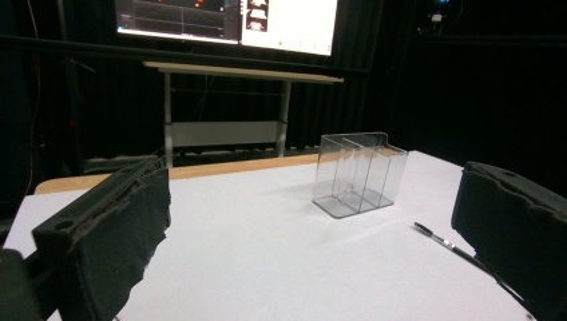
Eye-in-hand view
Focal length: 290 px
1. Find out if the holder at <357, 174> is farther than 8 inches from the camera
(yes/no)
Yes
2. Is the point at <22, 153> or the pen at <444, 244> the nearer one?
The pen at <444, 244> is closer.
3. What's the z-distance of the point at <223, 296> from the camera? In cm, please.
The camera is 25.0 centimeters from the point at <223, 296>.
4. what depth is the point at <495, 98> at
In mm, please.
Roughly 1205 millimeters.
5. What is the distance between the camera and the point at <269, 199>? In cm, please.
Estimated at 42.6 centimeters.
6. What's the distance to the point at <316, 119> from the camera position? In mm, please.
Close to 2693 millimeters.
